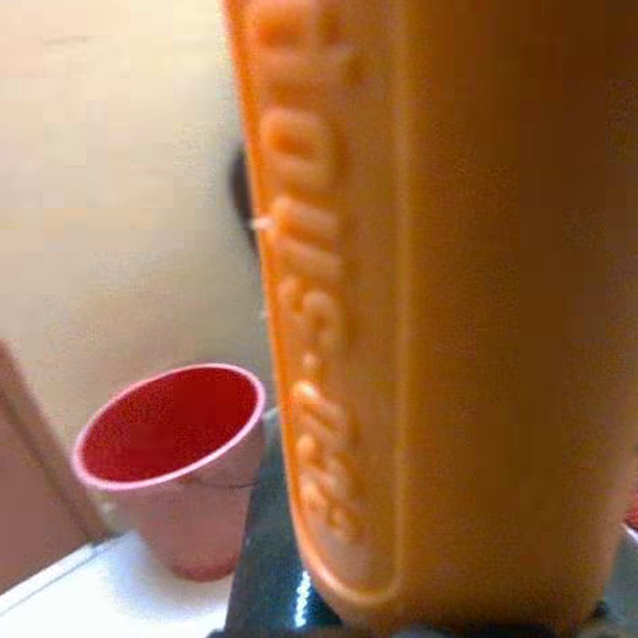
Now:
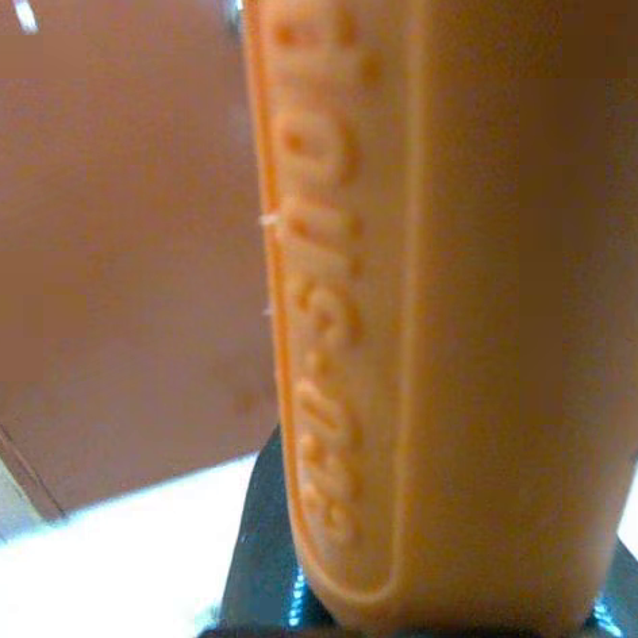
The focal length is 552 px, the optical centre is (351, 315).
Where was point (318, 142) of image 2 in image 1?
moved
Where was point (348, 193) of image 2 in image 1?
moved
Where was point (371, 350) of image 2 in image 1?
moved
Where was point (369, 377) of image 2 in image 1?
moved
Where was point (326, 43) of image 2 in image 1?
moved
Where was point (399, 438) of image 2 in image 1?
moved
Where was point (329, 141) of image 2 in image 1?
moved
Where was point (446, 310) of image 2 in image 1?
moved
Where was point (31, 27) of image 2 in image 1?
out of view
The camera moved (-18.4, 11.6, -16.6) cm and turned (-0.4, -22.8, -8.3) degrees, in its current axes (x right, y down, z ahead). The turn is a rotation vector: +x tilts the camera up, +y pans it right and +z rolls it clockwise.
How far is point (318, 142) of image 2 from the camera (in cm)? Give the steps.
Same point in image 1: it moved, so can't triangulate
Depth by eye ≈ 4.6 cm
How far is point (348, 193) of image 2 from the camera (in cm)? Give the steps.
Same point in image 1: it moved, so can't triangulate
Depth by eye ≈ 4.7 cm
